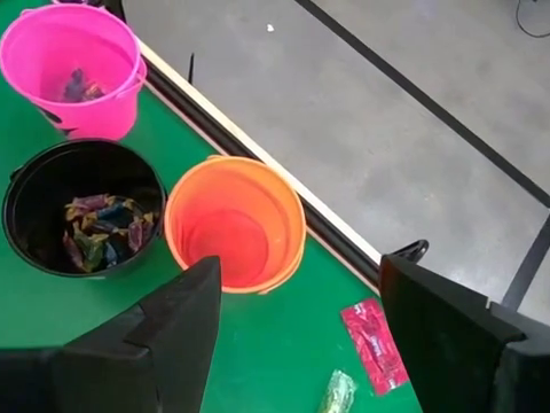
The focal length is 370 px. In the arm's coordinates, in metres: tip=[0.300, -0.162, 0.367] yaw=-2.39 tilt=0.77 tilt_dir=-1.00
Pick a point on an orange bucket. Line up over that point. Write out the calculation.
Orange bucket: at (236, 224)
Going straight down, the gripper lands at: (228, 340)
Error right in the picture ≈ 0.004 m
Error up in the picture ≈ 0.148 m
Picture right, in the arm's axes = (cos(yaw), sin(yaw)) = (cos(-2.39), sin(-2.39)) = (-0.731, -0.683)
Picture up, in the arm's axes = (-sin(yaw), cos(yaw)) = (0.683, -0.731)
Move = error right · picture right + error up · picture up = 0.004 · (-0.731, -0.683) + 0.148 · (0.683, -0.731) = (0.098, -0.111) m
New position = tip + move = (0.300, -0.162) + (0.098, -0.111) = (0.398, -0.273) m
Distance to move = √(0.098² + (-0.111)²) = 0.148 m
Lined up to begin with (within 0.02 m)? 0.148 ≥ 0.02, so no
